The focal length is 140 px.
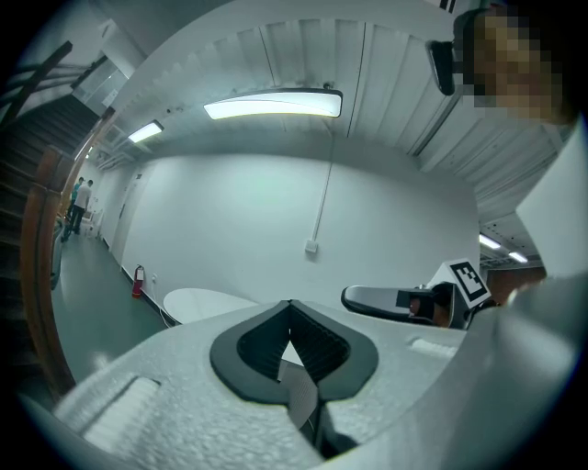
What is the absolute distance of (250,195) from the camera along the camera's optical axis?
4.480ft

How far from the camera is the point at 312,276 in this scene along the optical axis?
112.4cm

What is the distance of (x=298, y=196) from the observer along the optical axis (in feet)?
4.23

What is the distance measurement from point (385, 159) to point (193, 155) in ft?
8.53

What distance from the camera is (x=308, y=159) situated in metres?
1.37

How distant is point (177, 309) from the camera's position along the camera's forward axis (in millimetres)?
595

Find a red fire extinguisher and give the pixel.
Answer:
(139,280)

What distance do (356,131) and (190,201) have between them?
2.14m

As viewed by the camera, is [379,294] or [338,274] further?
[338,274]

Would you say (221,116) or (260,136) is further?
(260,136)

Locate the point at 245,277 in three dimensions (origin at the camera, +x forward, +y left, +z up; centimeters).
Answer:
(119.2, 43.7, -39.5)

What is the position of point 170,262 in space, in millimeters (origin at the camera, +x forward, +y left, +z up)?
(1340, 1499, -349)

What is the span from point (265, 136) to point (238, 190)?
82.2 centimetres

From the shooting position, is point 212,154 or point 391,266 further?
point 212,154

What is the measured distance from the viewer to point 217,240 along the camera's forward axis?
4.299 feet

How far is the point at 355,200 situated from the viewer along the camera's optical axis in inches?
47.93

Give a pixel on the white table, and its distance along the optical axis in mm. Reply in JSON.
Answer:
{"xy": [197, 304], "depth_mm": 755}

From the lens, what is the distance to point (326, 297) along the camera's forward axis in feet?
3.53

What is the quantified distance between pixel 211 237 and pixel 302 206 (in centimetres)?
98.5
